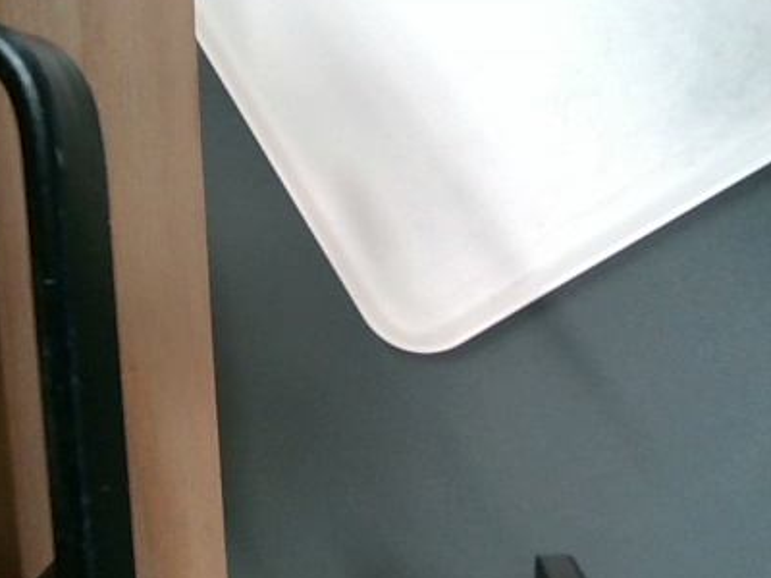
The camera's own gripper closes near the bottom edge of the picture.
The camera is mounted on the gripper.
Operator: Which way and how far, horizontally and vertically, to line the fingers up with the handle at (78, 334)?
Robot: 32 mm left, 55 mm up
